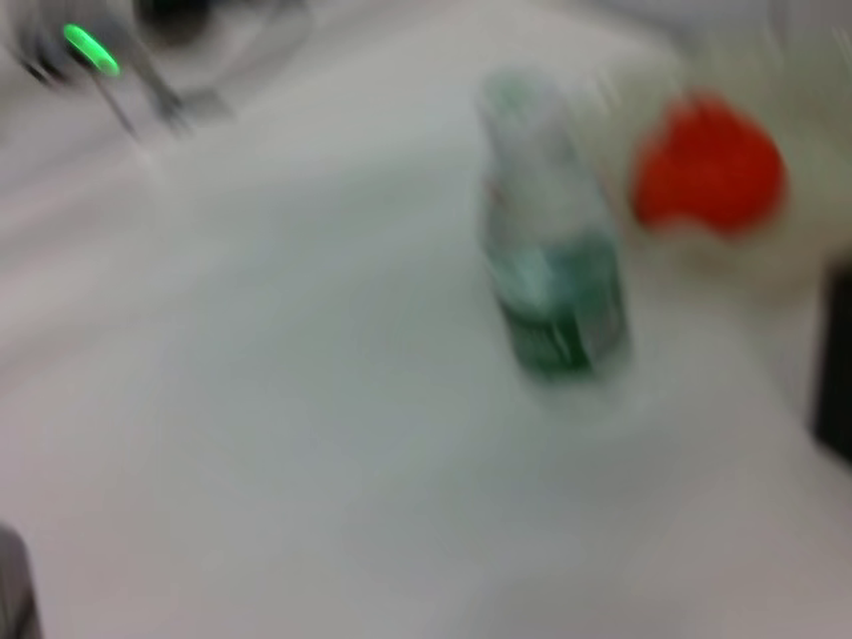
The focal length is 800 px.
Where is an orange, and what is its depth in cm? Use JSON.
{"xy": [707, 165], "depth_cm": 45.6}
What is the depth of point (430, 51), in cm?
78.8
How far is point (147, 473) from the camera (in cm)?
46.7
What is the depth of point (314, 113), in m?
0.759
